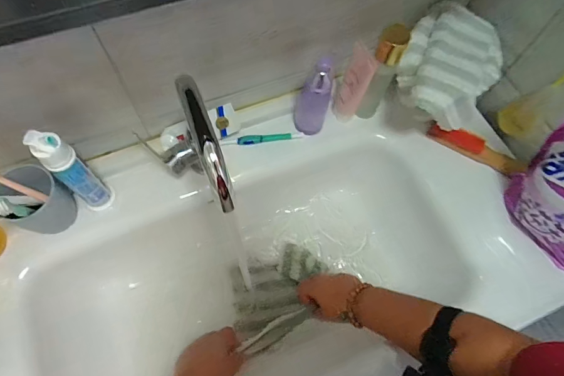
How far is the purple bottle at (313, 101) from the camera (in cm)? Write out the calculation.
Edges: (327, 58), (302, 133)
Real span ≈ 12.5 cm
Span in the image = sqrt((327 - 302)^2 + (133 - 58)^2) = 79 px
Focal length ≈ 350 px
Distance from the camera = focal length * real span / span in the image = 350 * 12.5 / 79 = 55.4 cm
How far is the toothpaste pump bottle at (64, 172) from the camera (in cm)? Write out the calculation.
Edges: (28, 130), (108, 204)
Real span ≈ 15.0 cm
Span in the image = sqrt((108 - 28)^2 + (204 - 130)^2) = 109 px
Distance from the camera = focal length * real span / span in the image = 350 * 15.0 / 109 = 48.2 cm
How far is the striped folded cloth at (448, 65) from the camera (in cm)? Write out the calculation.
Edges: (478, 15), (417, 112)
Real span ≈ 18.0 cm
Span in the image = sqrt((478 - 417)^2 + (112 - 15)^2) = 115 px
Distance from the camera = focal length * real span / span in the image = 350 * 18.0 / 115 = 54.8 cm
